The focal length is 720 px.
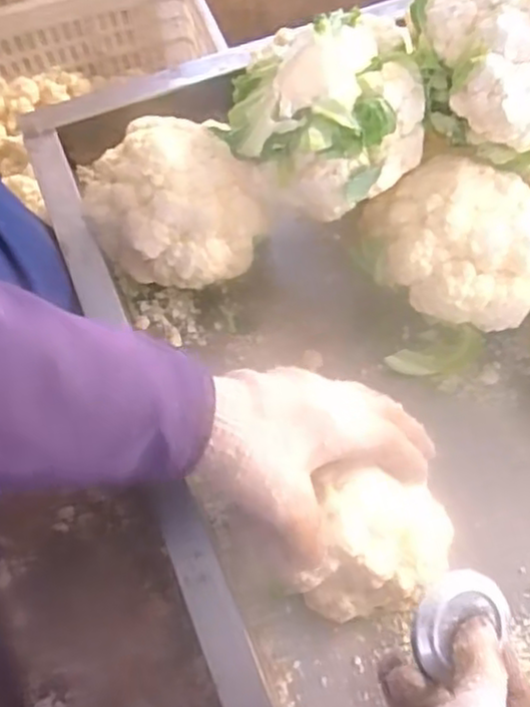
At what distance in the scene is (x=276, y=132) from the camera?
0.520 meters

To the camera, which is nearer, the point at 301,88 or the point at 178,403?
the point at 178,403

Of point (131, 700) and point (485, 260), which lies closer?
point (485, 260)

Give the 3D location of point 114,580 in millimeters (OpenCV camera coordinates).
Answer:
(-174, 265, 855)

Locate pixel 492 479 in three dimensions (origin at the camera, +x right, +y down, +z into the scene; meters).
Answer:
(0.184, 0.102, 0.567)

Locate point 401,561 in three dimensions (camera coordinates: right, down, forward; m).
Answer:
(0.087, 0.132, 0.452)

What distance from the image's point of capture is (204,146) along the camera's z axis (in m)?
0.575

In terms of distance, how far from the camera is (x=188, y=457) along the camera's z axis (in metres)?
0.398

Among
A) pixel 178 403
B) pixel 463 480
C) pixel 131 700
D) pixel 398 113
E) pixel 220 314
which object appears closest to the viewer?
pixel 178 403

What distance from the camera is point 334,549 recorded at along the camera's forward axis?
439 mm

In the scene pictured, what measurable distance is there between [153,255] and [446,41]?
27.1 centimetres

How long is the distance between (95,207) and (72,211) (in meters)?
0.030

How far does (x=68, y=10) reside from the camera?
3.072 feet

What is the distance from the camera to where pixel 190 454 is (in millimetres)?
398

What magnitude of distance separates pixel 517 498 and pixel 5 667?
1.950ft

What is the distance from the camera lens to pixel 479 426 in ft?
1.924

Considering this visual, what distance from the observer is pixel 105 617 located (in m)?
0.833

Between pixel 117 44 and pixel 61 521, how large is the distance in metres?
0.636

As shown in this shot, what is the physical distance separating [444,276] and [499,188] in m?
0.084

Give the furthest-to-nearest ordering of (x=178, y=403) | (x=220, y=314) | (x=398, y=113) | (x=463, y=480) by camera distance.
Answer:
(x=220, y=314) → (x=463, y=480) → (x=398, y=113) → (x=178, y=403)

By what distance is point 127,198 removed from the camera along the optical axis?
1.898ft

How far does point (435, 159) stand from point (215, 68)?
25.1 centimetres

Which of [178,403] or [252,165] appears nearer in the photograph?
[178,403]
